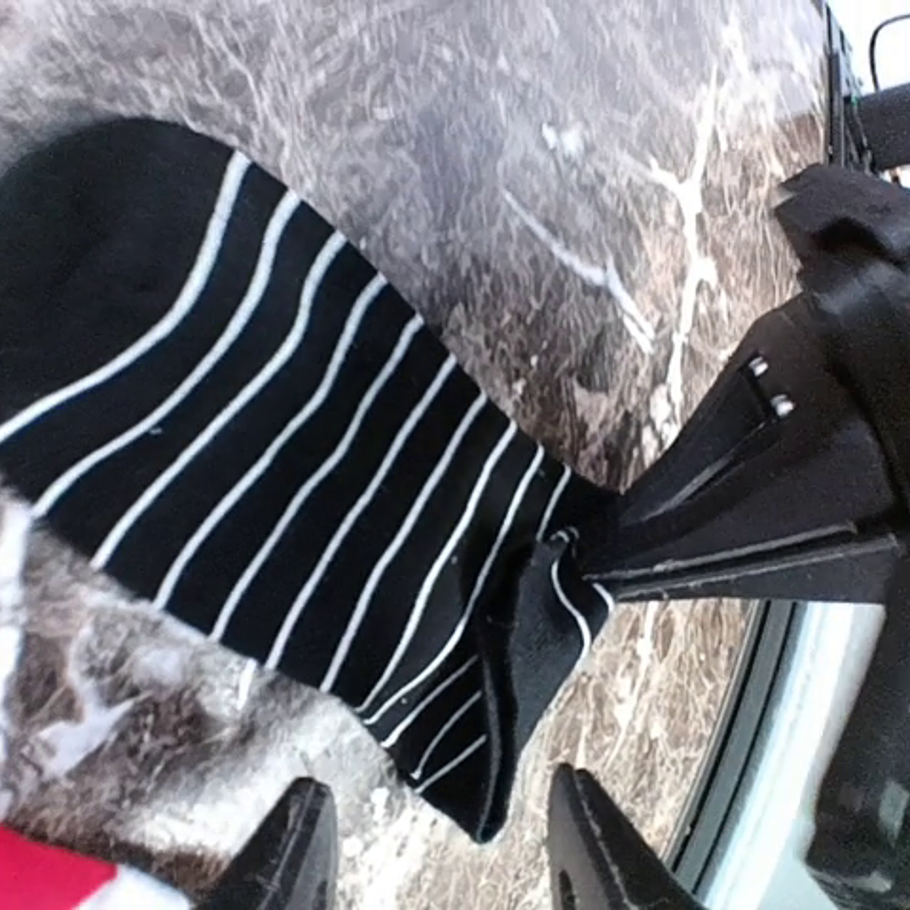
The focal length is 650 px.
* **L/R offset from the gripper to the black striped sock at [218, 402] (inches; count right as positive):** -1.5
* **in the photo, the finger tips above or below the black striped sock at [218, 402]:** below
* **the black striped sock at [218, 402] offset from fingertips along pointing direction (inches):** 1.6
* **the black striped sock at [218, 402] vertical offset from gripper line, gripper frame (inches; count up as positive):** 1.9
